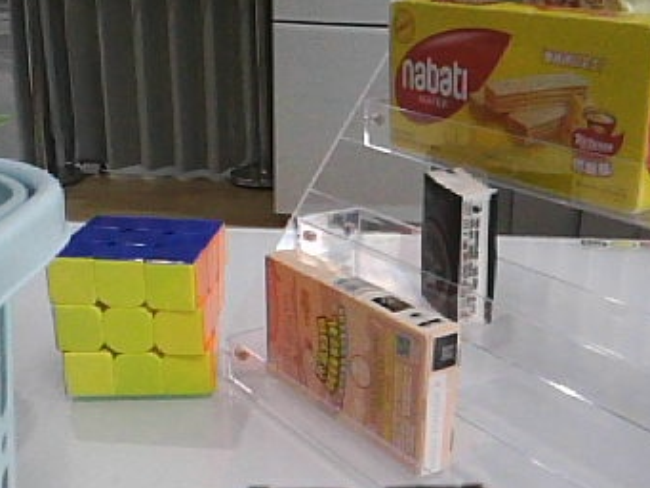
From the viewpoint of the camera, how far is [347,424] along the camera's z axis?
1.789ft

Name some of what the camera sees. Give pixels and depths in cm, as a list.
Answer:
- nabati box (536,86): 50.4 cm
- orange box (359,355): 52.1 cm

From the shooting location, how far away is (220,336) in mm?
669

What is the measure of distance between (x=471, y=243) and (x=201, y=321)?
0.18 metres

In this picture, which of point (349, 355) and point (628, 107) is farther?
point (349, 355)

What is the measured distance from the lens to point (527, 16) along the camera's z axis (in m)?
0.50

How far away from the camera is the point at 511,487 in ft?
1.61

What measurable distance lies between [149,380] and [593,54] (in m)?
0.32

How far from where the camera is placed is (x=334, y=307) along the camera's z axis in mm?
531

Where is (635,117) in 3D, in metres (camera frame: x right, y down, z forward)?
(0.153, -0.062, 0.465)

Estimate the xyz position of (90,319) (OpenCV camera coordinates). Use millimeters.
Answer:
(-140, 45, 565)

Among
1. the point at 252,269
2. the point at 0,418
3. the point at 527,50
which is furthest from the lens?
the point at 252,269

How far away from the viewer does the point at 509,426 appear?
55.0cm

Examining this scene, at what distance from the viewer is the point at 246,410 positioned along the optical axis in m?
0.57

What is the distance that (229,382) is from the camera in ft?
1.99

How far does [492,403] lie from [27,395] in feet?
0.95

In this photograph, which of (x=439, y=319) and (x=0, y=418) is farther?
(x=439, y=319)

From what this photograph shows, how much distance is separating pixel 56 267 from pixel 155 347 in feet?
0.24
